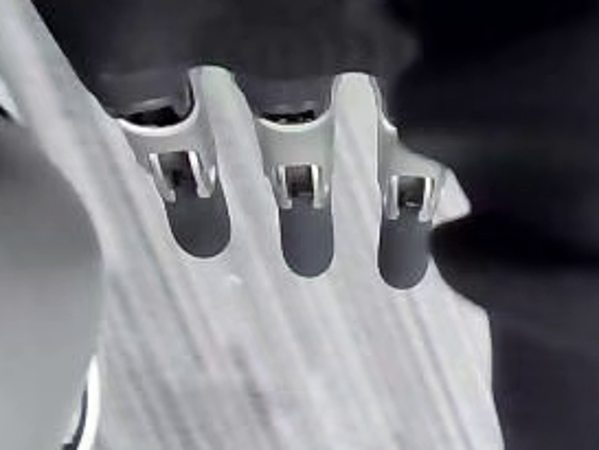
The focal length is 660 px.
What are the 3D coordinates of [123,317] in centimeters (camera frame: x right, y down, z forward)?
(-13.8, 7.6, 53.8)

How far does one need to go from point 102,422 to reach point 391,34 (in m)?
0.503

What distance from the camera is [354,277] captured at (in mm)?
603

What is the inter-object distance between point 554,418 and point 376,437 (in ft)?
1.756

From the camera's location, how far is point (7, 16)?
56.0 cm

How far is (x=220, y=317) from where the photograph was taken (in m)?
0.560

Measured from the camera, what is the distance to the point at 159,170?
146 mm

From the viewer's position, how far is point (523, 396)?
0.067m

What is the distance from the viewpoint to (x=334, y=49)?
0.286 feet

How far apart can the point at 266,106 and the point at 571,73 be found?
6.6 centimetres

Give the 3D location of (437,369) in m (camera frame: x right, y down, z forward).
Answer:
(0.131, 0.138, 0.604)

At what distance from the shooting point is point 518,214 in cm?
6.3

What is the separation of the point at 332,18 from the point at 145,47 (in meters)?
0.028

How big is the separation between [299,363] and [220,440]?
93mm

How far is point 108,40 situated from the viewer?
3.76 inches

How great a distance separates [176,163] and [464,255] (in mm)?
87

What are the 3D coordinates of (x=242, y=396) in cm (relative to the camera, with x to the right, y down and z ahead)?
(-4.8, 14.5, 54.7)

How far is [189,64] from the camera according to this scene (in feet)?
0.329
